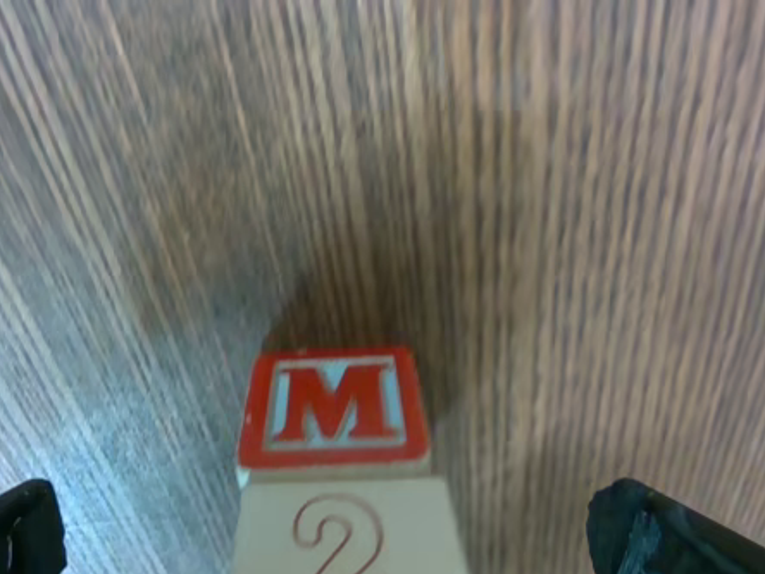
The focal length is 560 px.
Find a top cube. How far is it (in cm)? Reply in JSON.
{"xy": [336, 419], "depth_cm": 9.2}
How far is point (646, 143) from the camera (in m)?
0.089
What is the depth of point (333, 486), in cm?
8.2
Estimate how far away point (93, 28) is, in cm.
7.9
